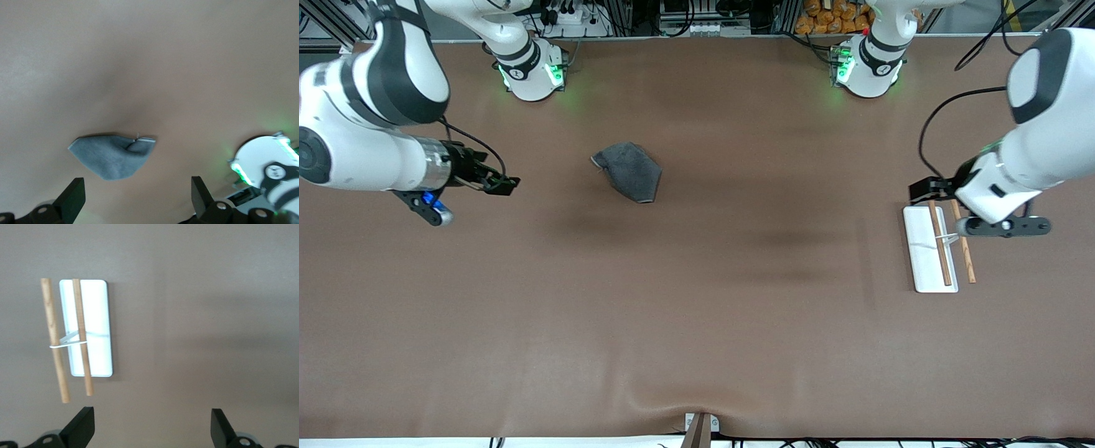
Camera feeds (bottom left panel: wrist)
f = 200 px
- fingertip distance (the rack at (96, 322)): 368 millimetres
